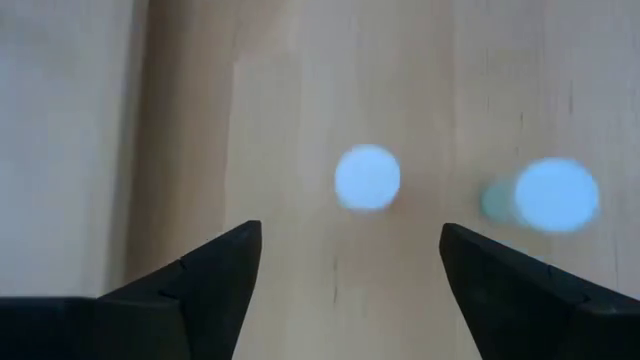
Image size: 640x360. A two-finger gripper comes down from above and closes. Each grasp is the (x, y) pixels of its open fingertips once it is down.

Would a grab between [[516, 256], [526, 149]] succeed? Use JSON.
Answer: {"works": true}

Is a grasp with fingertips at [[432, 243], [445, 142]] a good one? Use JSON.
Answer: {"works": false, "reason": "misses"}

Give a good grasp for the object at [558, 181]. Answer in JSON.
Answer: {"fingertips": [[510, 150], [534, 256]]}

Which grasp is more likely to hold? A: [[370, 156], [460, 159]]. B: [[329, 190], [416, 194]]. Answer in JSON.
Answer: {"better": "B", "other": "finger_hits_object"}

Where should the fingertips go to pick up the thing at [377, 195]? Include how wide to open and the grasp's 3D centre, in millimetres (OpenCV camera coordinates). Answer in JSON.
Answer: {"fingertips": [[333, 216], [412, 155]], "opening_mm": 49, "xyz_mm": [24, 2, 158]}

